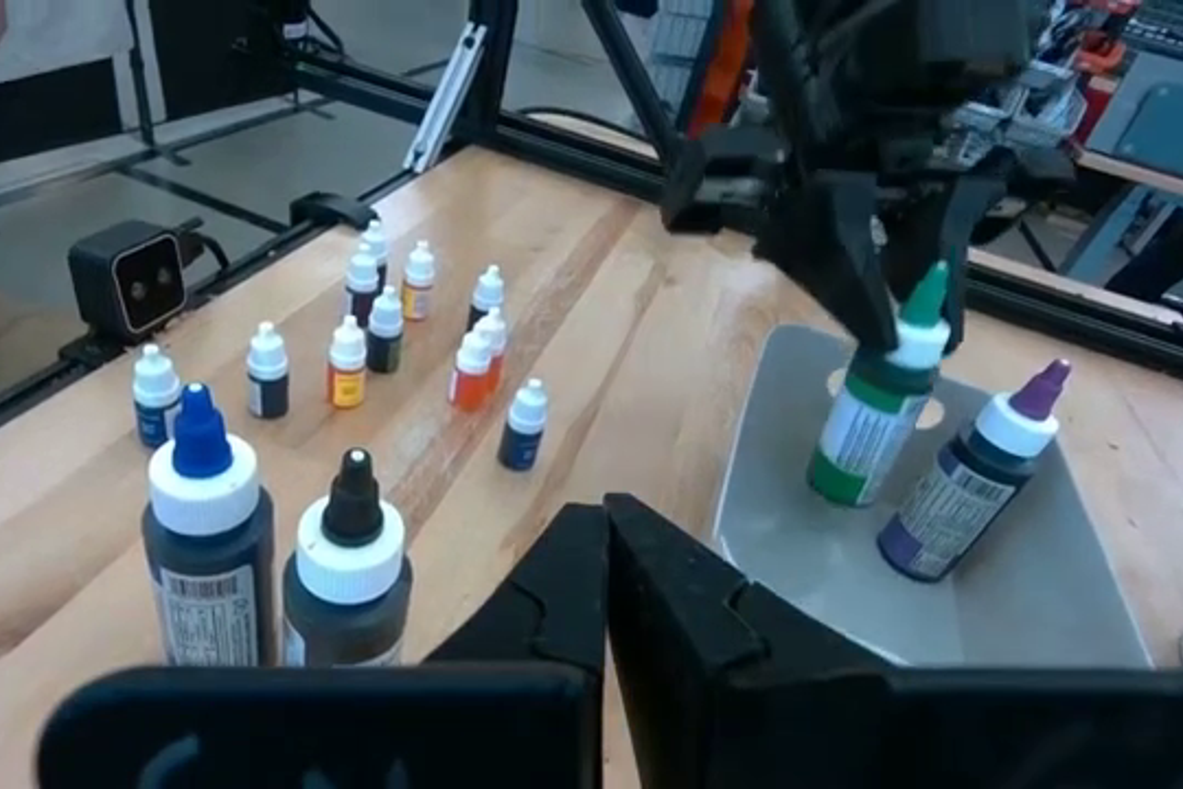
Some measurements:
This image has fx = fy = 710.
### Down or up: in the picture, where is the green-tipped bottle at pixel (888, 386) compared with the blue-tipped bottle at pixel (207, 522)?
up

### Is the green-tipped bottle at pixel (888, 386) under 80 millimetres across?
Yep

### Look at the blue-tipped bottle at pixel (207, 522): is the green-tipped bottle at pixel (888, 386) to its left or its right in the photo?
right

### I'm trying to figure out the layout here. Is the purple-tipped bottle at pixel (984, 467) on the left or the right of the blue-tipped bottle at pixel (207, 522) in the photo?
right

### Can you tell whether the blue-tipped bottle at pixel (207, 522) is farther from the camera or closer to it than the purple-tipped bottle at pixel (984, 467)?
closer

